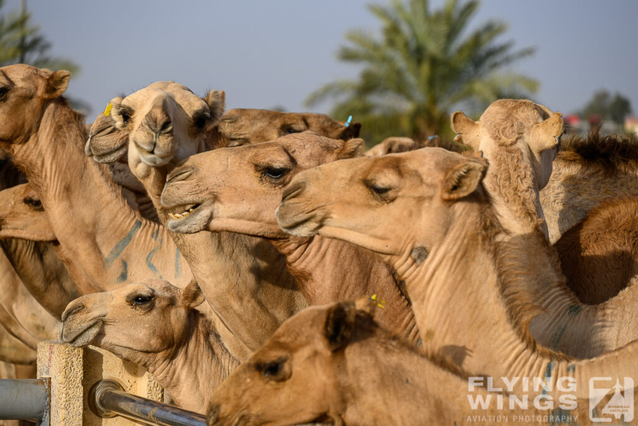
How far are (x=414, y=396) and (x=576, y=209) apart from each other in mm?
7197

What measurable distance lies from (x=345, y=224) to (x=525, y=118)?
356cm

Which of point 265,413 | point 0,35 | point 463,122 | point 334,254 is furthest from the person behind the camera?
point 0,35

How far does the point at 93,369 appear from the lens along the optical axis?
29.1 feet

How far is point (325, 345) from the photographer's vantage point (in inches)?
215

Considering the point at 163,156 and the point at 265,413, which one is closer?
the point at 265,413

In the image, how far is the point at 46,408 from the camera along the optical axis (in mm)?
8148

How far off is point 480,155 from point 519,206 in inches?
78.0

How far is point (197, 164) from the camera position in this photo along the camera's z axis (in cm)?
809

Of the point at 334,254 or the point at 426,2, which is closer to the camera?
the point at 334,254

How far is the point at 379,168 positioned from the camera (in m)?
6.47

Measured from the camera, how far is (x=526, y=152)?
9508 millimetres

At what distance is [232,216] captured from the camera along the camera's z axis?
26.0 ft

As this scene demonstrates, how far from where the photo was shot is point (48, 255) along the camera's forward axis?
14773 millimetres

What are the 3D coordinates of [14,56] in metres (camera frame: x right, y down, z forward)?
(-8.16, -4.19, 42.06)

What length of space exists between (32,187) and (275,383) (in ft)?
24.5

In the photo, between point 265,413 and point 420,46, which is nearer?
point 265,413

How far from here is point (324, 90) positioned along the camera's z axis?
46562 mm

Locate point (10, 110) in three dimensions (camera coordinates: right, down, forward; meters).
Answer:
(-2.37, -0.79, 12.07)

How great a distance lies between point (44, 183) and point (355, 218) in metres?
6.16

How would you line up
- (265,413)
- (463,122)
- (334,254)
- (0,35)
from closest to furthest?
(265,413) → (334,254) → (463,122) → (0,35)

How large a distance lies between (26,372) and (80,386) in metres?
7.39

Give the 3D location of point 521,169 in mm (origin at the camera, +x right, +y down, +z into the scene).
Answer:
(1188, -253, 9234)
